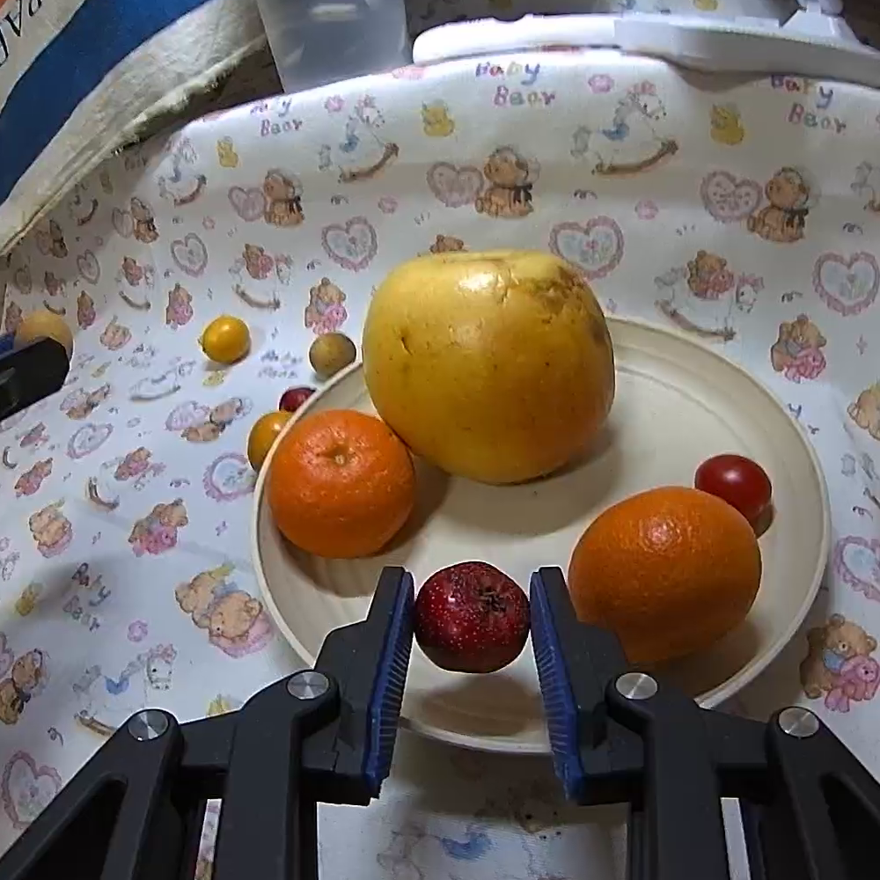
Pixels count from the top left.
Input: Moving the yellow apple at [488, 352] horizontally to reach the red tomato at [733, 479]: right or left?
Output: right
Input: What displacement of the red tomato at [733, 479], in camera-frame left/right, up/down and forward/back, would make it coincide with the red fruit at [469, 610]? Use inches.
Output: left: 3 / down: 1 / back: 2
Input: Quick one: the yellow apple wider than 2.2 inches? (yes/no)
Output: yes
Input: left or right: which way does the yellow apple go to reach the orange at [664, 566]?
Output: right
